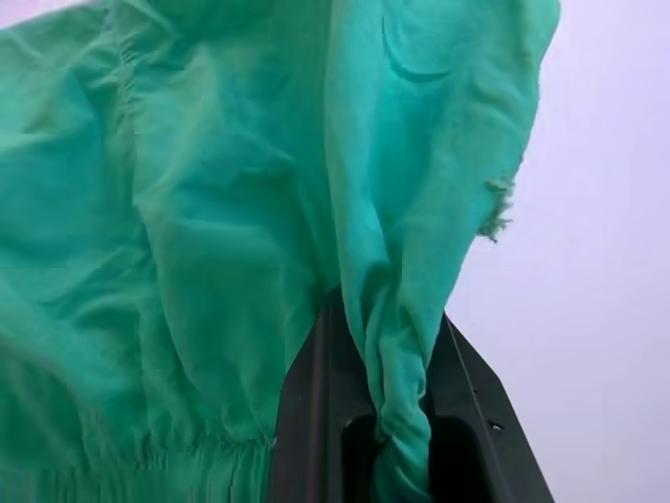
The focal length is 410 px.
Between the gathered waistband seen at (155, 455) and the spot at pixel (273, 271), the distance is 59 mm.
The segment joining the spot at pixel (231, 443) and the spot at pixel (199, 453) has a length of 10 mm.
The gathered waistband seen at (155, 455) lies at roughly 107 mm from the camera.
